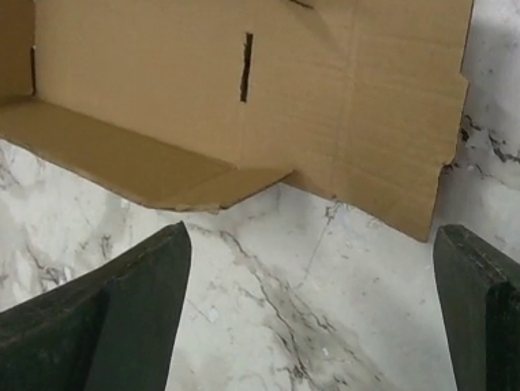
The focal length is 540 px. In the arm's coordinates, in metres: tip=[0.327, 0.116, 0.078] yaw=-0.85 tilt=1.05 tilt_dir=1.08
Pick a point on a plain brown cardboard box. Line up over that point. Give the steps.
Plain brown cardboard box: at (109, 43)
Where the gripper would land: (388, 226)
Gap right in the picture ≈ -0.164 m
Gap up in the picture ≈ 0.095 m
Picture right, in the arm's axes = (cos(yaw), sin(yaw)) = (cos(-0.85), sin(-0.85)) = (0.660, -0.751)
Picture up, in the arm's axes = (-sin(yaw), cos(yaw)) = (0.751, 0.660)
Move = gap right · picture right + gap up · picture up = -0.164 · (0.660, -0.751) + 0.095 · (0.751, 0.660) = (-0.037, 0.186) m
Goal = tip + move = (0.327, 0.116) + (-0.037, 0.186) = (0.290, 0.302) m
Length of the move = √((-0.037)² + 0.186²) = 0.190 m
Lined up before moving (within 0.02 m)? 0.190 ≥ 0.02, so no
